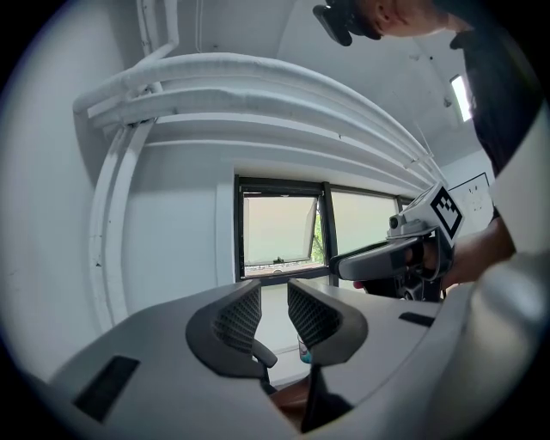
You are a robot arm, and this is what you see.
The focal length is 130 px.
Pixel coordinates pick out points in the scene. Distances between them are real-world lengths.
Prompt: how far apart pixel [275, 272] and pixel [385, 235]
Response: ~1.74 m

Prompt: From this vantage point, how far off is pixel [385, 235]?
Response: ~1.60 m

Prompt: how far away is pixel [259, 119] from pixel [351, 166]
Response: ~0.96 m

Prompt: Give me the range from the camera to pixel [271, 174].
Response: ~1.09 m

Prompt: is pixel [259, 119] further away than 0.5 m from cam
(yes/no)
Response: yes

